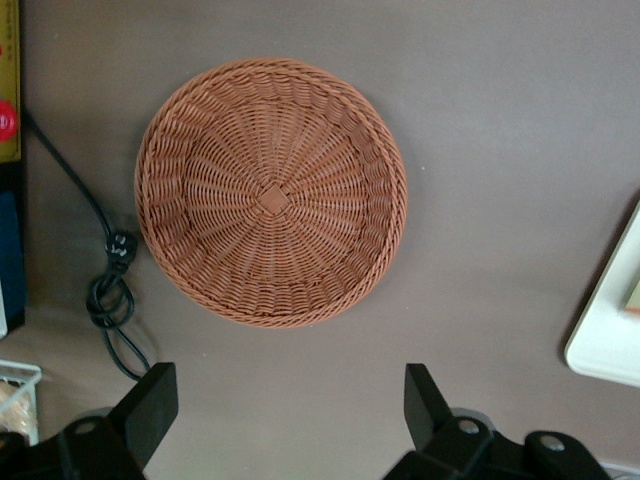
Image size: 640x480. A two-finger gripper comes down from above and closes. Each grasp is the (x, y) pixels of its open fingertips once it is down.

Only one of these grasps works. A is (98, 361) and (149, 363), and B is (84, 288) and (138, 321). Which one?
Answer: B

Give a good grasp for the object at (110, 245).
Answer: [[80, 295], [145, 303]]

